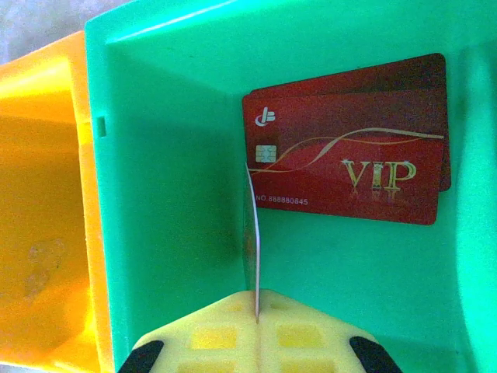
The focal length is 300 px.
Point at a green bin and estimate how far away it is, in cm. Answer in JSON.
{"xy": [173, 67], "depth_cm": 11.2}
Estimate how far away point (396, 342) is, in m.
0.132
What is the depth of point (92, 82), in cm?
9.7
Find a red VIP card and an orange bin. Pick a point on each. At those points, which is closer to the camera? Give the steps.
Red VIP card: at (352, 155), depth ≈ 13.1 cm
Orange bin: at (54, 303), depth ≈ 19.2 cm
Compare the depths: 13.1 < 19.2
Closer: red VIP card
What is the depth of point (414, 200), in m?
0.122
